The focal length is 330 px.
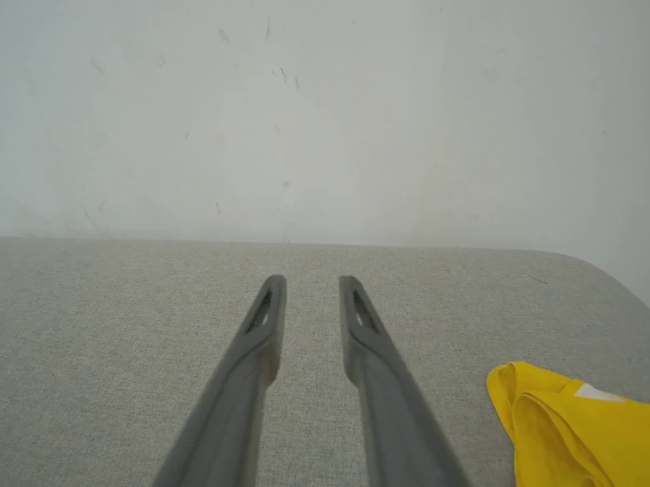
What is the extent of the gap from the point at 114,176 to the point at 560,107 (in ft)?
2.397

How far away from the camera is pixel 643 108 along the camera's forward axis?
0.465 metres

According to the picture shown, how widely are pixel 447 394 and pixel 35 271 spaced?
446mm

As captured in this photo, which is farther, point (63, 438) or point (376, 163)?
point (376, 163)

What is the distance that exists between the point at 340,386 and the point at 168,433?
122 mm

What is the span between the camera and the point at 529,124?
0.490 metres

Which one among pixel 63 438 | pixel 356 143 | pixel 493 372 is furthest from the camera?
pixel 356 143

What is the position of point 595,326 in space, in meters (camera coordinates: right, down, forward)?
(0.263, 0.081, 0.325)

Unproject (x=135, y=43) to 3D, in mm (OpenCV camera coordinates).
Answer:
(-275, -290, 463)

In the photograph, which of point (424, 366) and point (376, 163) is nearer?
point (424, 366)

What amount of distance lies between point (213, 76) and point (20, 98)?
13.56 inches

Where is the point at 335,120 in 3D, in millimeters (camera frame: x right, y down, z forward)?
(16, -188, 506)

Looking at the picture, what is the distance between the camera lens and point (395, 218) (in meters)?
0.590

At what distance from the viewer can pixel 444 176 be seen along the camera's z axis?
543 millimetres

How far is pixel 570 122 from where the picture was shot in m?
0.484

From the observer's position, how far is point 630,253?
58.0cm

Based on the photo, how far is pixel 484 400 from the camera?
0.244 m

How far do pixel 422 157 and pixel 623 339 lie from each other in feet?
1.109

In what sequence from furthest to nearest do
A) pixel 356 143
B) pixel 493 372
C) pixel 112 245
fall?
pixel 356 143
pixel 112 245
pixel 493 372

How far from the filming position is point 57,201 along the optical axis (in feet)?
2.059

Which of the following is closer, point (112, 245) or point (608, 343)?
point (608, 343)

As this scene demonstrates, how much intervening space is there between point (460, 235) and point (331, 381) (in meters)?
0.432

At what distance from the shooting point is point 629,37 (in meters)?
0.424
